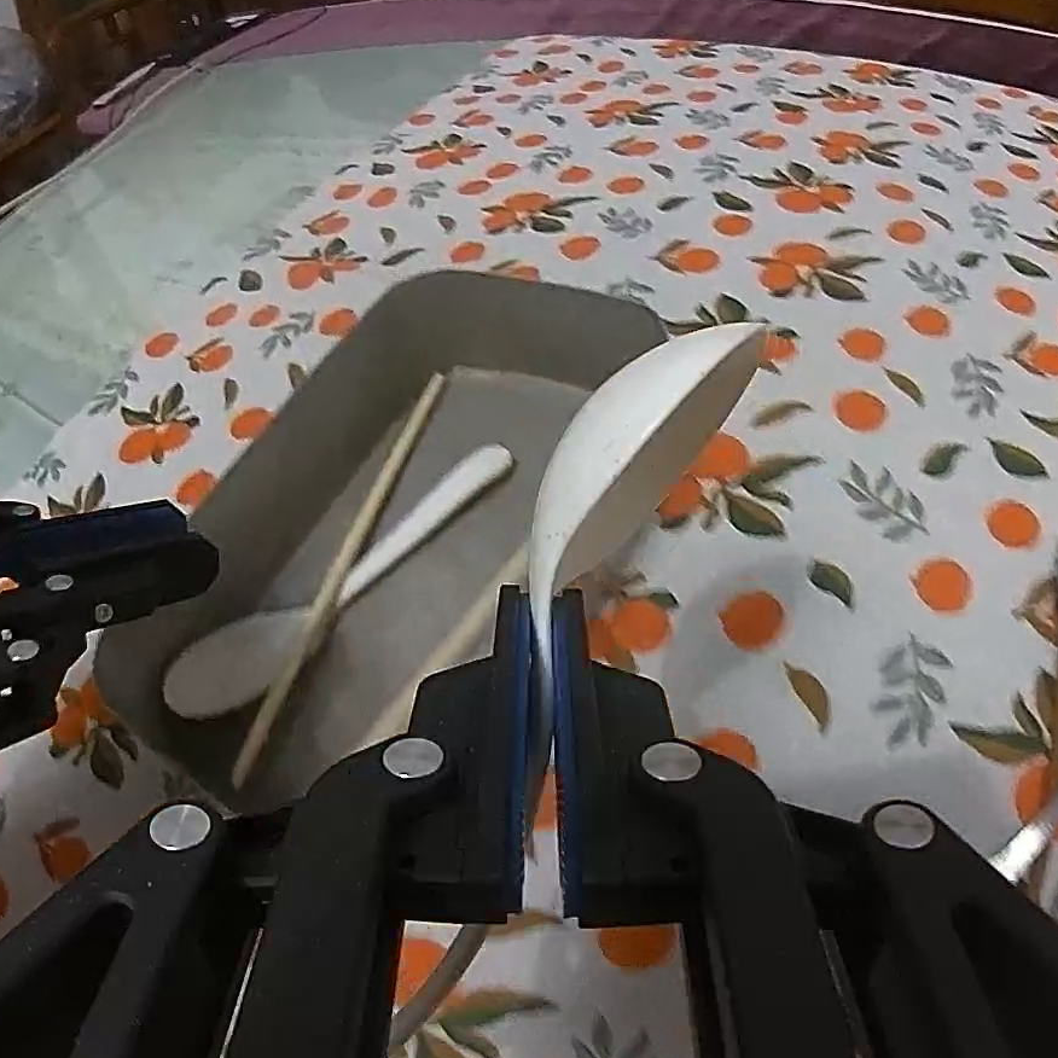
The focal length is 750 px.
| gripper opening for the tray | 3.8 inches |
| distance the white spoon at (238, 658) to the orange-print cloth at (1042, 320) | 14.4 inches |
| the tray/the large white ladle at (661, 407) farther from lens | the tray |
